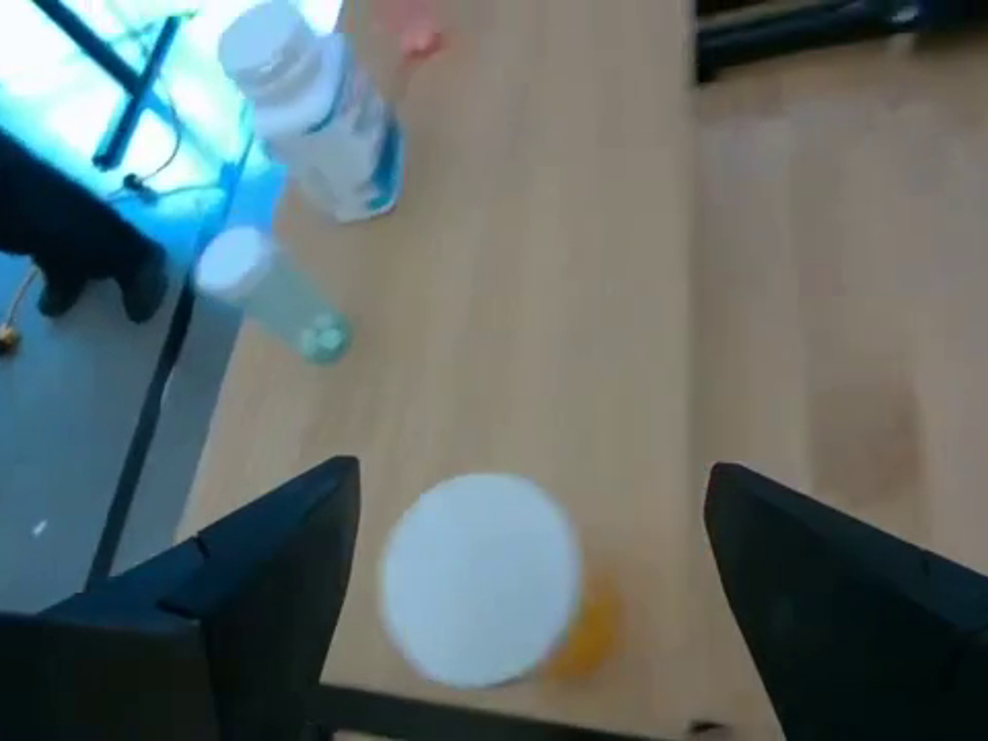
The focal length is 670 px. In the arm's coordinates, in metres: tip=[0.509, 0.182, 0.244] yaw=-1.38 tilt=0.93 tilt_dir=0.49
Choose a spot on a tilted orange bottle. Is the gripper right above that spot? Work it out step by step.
Tilted orange bottle: at (480, 581)
Where the gripper would land: (643, 606)
Gap right in the image ≈ -0.024 m
Gap up in the image ≈ -0.005 m (measured in the arm's xy plane; from this camera angle, the point appears above the landing spot)
Image right, in the arm's axes = (cos(yaw), sin(yaw)) = (cos(-1.38), sin(-1.38)) = (0.190, -0.982)
Image up, in the arm's axes = (-sin(yaw), cos(yaw)) = (0.982, 0.190)
Move = gap right * image right + gap up * image up = -0.024 * (0.190, -0.982) + (-0.005) * (0.982, 0.190) = (-0.009, 0.023) m
Target = tip + move = (0.509, 0.182) + (-0.009, 0.023) = (0.500, 0.205) m
Distance to move = sqrt((-0.009)^2 + 0.023^2) = 0.025 m
Lined up (within 0.02 m)? 0.025 >= 0.02, so no
